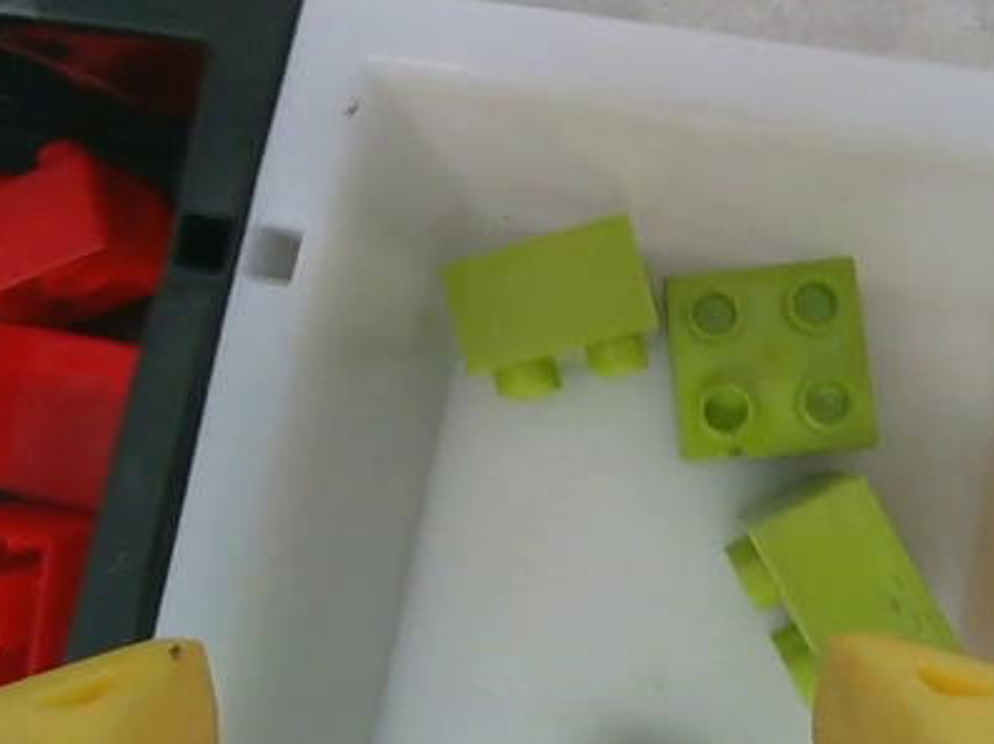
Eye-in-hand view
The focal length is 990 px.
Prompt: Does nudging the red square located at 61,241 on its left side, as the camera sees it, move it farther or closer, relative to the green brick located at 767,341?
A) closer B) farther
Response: A

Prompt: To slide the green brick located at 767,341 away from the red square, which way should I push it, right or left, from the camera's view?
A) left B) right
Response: B

